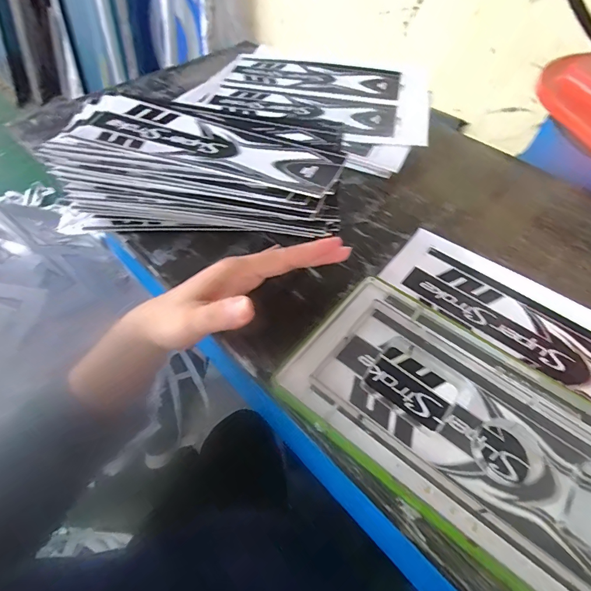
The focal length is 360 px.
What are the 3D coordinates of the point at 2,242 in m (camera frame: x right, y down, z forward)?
(-0.458, -0.083, 0.567)

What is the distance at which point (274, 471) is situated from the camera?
0.791 meters

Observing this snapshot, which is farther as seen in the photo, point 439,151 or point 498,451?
point 439,151

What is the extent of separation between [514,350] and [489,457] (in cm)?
9.8

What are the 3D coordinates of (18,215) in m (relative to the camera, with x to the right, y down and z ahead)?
(-0.463, -0.133, 0.608)

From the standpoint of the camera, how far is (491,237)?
0.393 m

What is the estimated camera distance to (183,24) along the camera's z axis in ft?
4.527

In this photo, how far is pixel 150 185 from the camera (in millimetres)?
370

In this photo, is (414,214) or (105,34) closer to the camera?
(414,214)

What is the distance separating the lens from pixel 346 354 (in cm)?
29.5

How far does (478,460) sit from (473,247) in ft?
0.718

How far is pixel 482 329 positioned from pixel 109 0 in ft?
5.939

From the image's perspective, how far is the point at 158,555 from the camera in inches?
27.53

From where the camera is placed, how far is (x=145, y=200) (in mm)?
375

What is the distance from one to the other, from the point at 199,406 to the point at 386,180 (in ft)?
2.397

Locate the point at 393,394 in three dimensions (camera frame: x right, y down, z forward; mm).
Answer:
(77, 77, 284)

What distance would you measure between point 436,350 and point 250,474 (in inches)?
25.40

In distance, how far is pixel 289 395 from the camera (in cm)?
26.8

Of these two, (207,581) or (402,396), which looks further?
(207,581)

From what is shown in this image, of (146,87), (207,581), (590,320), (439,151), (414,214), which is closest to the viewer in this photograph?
(590,320)

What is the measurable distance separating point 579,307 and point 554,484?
180mm

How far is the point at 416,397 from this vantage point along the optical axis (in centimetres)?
28.4

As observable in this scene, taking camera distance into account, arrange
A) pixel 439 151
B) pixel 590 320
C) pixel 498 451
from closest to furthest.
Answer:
1. pixel 498 451
2. pixel 590 320
3. pixel 439 151
